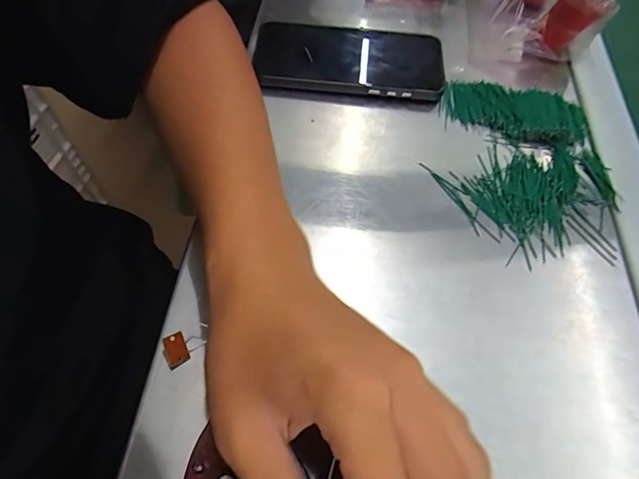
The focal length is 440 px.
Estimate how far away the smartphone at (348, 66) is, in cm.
38.5
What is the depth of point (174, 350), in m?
0.245
